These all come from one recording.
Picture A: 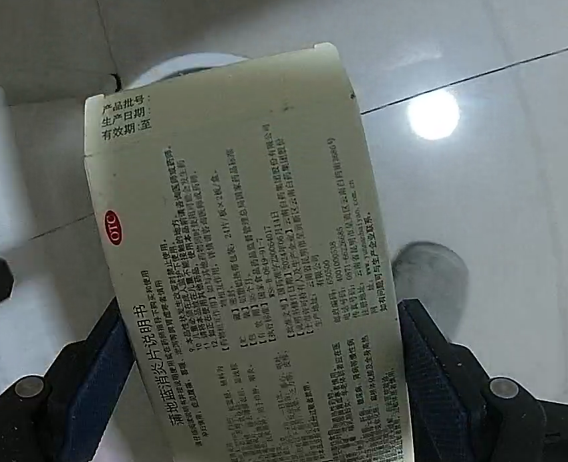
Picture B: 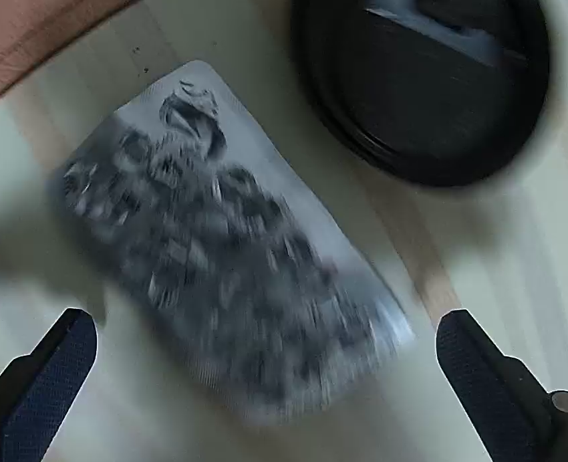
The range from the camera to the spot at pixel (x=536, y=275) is 14.9 cm.
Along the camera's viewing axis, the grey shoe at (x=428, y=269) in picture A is 53.7 cm out.
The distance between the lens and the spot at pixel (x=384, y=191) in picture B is 13.3 cm.
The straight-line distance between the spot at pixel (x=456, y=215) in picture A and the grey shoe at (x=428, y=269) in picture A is 8.6 cm.
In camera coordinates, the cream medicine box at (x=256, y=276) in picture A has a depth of 9.5 cm.
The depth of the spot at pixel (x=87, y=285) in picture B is 12.5 cm.
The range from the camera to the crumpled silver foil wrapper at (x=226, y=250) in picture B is 12.9 cm.
